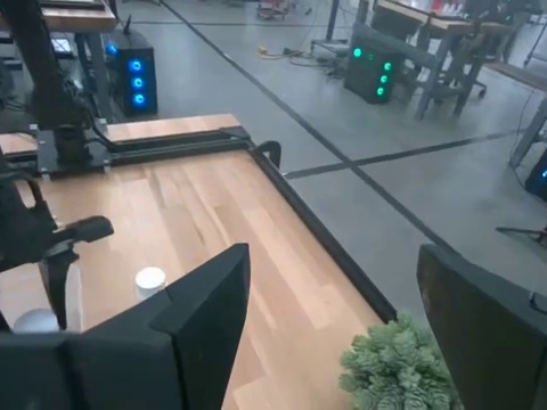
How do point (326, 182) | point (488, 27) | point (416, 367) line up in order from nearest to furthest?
point (416, 367), point (326, 182), point (488, 27)

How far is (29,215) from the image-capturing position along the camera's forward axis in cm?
32.8

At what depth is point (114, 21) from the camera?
5.773 feet

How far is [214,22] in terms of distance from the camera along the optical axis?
17.113 ft

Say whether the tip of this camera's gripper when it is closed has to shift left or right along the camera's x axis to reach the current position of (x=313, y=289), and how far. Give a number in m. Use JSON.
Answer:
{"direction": "right", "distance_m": 0.049}

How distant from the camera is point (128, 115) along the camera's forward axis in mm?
2846

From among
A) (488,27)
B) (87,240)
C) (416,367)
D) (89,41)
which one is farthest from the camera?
(488,27)

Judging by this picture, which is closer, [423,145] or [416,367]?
[416,367]

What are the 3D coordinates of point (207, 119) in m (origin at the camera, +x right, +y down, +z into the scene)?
(-0.174, -0.232, 1.001)

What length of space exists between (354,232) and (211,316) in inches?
82.57

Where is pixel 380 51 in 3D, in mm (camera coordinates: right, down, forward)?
(1036, -1485, 3485)

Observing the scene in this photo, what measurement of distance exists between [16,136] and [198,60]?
3.573 meters

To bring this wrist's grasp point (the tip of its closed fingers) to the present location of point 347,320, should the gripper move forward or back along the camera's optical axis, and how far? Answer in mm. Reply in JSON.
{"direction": "forward", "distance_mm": 444}

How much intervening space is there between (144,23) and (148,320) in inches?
218.62

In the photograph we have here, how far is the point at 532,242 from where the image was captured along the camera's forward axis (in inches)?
87.34

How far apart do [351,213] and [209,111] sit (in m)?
1.607

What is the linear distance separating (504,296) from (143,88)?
303.3 cm

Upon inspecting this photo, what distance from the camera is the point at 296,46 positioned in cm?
478.4

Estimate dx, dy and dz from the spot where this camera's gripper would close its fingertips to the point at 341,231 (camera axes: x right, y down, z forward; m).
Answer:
(0.377, 0.136, 2.000)

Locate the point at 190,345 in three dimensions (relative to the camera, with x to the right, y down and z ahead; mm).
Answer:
(-14, 24, 64)

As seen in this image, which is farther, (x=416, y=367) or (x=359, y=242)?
(x=359, y=242)

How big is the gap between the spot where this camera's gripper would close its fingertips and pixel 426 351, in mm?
320

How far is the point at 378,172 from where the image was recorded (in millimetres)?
2670

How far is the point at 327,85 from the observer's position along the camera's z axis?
156.85 inches

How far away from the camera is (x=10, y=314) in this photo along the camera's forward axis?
0.502 m

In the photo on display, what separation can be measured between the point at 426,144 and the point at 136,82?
2409 mm
